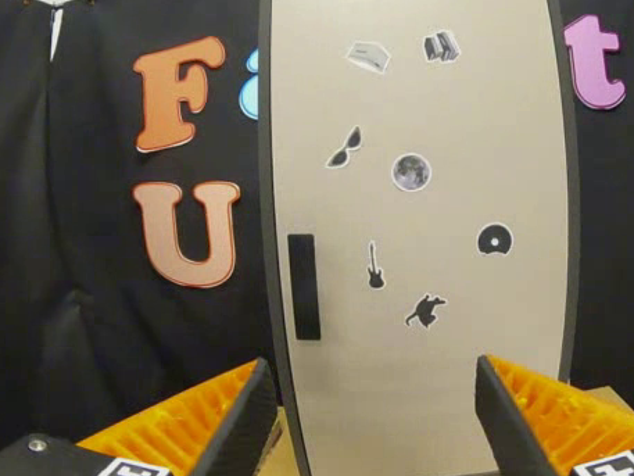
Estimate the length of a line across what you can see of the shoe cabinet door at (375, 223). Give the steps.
True span ≈ 36.9 cm
Opposite edges: (262, 229), (579, 215)
Apparent span = sqrt((579 - 262)^2 + (229 - 215)^2) = 317 px
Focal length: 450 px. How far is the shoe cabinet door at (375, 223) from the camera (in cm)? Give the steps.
Distance = focal length * true span / apparent span = 450 * 36.9 / 317 = 52.4 cm
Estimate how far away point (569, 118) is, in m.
0.49
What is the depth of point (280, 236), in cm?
50.4
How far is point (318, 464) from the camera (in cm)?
50.2
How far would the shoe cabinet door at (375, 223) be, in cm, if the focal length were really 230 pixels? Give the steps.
Distance = focal length * true span / apparent span = 230 * 36.9 / 317 = 26.8 cm
